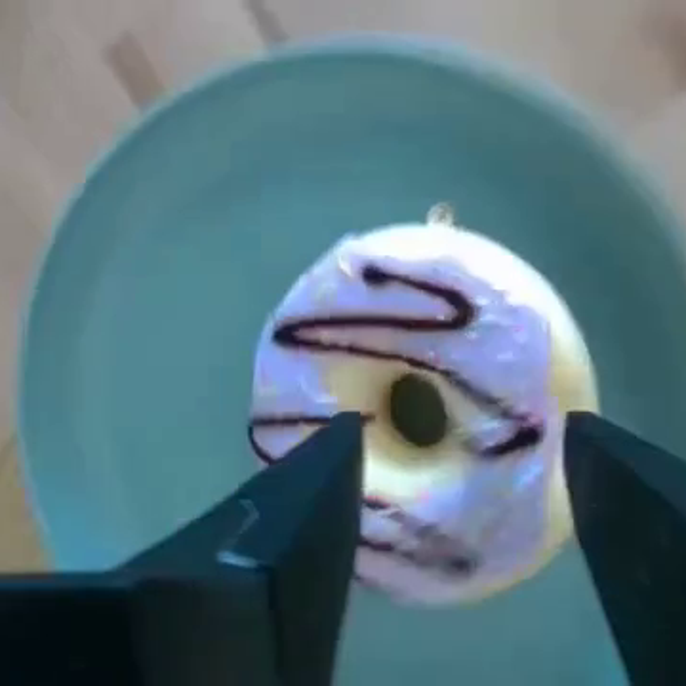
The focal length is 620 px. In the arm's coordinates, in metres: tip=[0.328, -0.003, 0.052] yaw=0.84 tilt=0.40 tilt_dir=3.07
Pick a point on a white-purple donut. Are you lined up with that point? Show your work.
White-purple donut: pixel (418, 410)
Spot straight below the gripper: (485, 441)
Error right in the image ≈ -0.013 m
Error up in the image ≈ 0.004 m
Image right, in the arm's axes = (cos(yaw), sin(yaw)) = (cos(0.84), sin(0.84)) = (0.667, 0.745)
Image up, in the arm's axes = (-sin(yaw), cos(yaw)) = (-0.745, 0.667)
Move = error right × image right + error up × image up = -0.013 × (0.667, 0.745) + 0.004 × (-0.745, 0.667) = (-0.012, -0.007) m
New position = tip + move = (0.328, -0.003) + (-0.012, -0.007) = (0.316, -0.010) m
Distance to move = √((-0.012)² + (-0.007)²) = 0.014 m
Lined up (within 0.02 m)? 0.014 < 0.02, so yes
